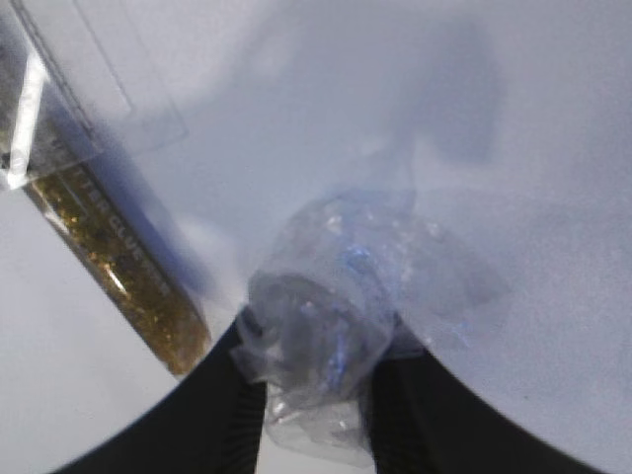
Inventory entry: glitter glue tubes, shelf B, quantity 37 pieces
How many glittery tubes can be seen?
There is one glittery tube.
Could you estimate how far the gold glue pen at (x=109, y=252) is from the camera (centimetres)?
Approximately 11.9cm
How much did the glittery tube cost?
Can't tell from the photo.
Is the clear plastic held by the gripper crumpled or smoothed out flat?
The plastic is crumpled.
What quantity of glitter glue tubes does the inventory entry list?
The entry lists 37 pieces.
